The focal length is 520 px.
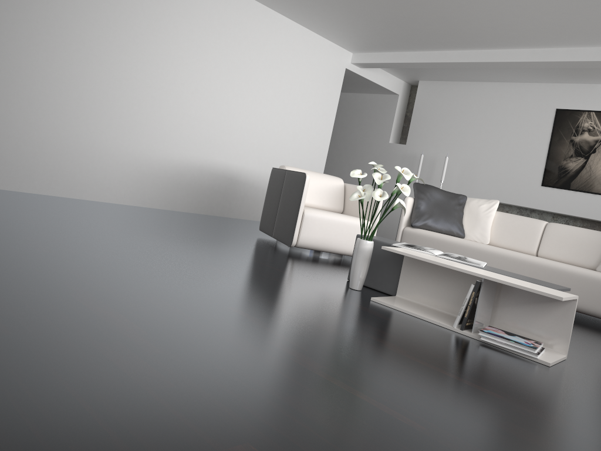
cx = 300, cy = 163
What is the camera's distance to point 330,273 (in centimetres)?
360

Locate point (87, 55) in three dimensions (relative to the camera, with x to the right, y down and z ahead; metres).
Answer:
(-1.91, -0.97, 4.63)

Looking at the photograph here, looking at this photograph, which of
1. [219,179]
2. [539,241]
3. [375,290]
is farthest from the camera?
[219,179]

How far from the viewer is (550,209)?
21.0 feet

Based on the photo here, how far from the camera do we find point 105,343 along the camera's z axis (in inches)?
58.8

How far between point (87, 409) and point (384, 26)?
5373 mm

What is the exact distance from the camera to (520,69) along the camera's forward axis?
20.9 feet

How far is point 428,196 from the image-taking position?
16.5 ft

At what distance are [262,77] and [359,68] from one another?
1.86 meters

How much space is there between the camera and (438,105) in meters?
7.71

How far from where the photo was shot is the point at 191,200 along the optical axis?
562 centimetres

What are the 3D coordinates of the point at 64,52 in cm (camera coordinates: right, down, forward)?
(-205, -96, 448)

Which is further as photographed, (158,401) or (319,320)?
(319,320)

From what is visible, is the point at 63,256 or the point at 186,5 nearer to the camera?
the point at 63,256

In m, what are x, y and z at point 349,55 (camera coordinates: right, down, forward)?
(0.68, -1.51, 7.21)

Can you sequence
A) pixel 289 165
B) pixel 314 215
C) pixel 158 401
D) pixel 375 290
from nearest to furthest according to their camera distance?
pixel 158 401, pixel 375 290, pixel 314 215, pixel 289 165

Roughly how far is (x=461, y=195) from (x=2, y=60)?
14.0 ft

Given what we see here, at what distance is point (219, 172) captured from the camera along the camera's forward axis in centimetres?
585

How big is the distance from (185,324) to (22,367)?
2.11 feet

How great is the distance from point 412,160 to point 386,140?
0.60 meters

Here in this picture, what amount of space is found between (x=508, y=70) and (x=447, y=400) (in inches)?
223

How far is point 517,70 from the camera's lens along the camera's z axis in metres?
6.41

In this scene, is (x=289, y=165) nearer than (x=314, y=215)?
No
